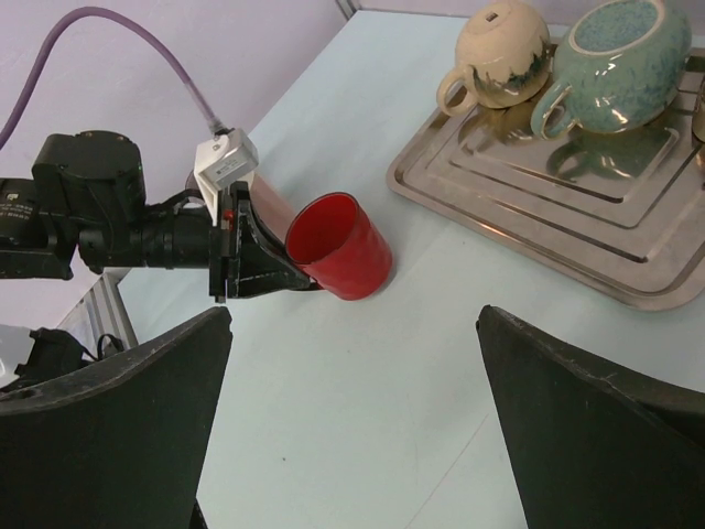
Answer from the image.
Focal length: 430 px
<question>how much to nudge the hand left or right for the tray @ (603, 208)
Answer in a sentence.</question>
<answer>It's 22.2 cm right.</answer>
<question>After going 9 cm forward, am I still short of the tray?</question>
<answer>Yes.</answer>
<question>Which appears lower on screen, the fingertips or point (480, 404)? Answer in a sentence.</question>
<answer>Point (480, 404) is lower in the image.</answer>
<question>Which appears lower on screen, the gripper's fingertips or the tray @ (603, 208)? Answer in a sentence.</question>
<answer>The gripper's fingertips are lower in the photo.</answer>
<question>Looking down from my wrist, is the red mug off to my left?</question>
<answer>Yes.</answer>
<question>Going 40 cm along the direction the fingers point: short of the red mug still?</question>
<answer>No.</answer>
